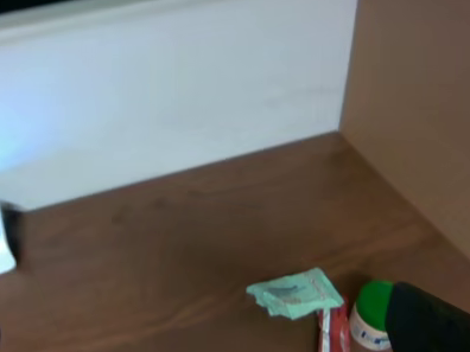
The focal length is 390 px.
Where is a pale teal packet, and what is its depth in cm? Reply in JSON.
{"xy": [299, 294], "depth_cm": 59.9}
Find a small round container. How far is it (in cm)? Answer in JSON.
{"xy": [370, 307], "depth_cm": 51.6}
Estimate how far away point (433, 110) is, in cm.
62.5
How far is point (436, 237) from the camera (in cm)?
68.1
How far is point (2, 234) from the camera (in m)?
0.68
